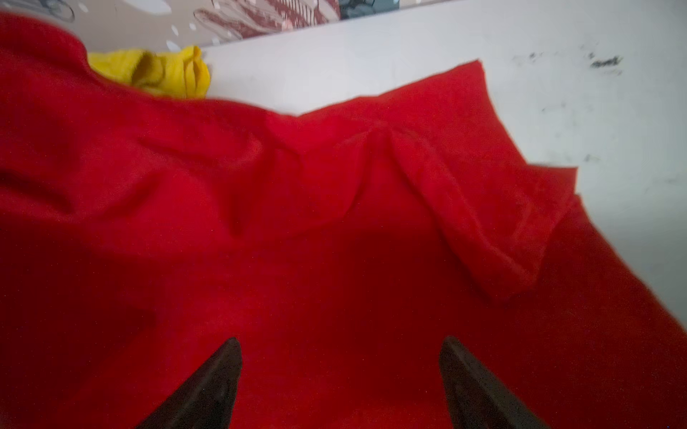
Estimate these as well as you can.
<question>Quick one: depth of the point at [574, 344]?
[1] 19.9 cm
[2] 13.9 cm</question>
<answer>2</answer>
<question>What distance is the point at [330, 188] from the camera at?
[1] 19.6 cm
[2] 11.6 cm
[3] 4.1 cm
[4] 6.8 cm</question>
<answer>1</answer>
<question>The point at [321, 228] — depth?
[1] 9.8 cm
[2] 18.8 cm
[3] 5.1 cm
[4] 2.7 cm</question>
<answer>2</answer>
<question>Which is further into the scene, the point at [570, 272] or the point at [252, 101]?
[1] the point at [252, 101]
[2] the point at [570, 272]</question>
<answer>1</answer>
